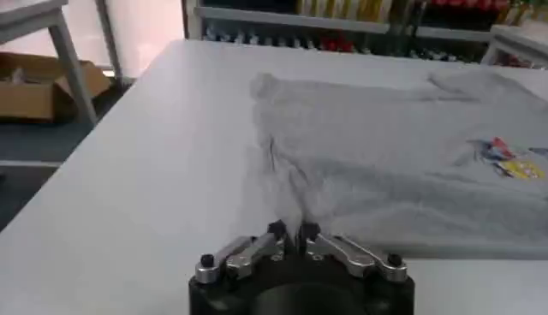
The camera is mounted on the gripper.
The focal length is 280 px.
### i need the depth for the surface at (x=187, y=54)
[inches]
19

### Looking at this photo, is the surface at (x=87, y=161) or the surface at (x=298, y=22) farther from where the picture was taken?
surface at (x=298, y=22)

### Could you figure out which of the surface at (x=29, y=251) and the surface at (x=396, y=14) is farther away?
surface at (x=396, y=14)

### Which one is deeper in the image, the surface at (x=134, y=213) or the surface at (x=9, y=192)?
surface at (x=9, y=192)

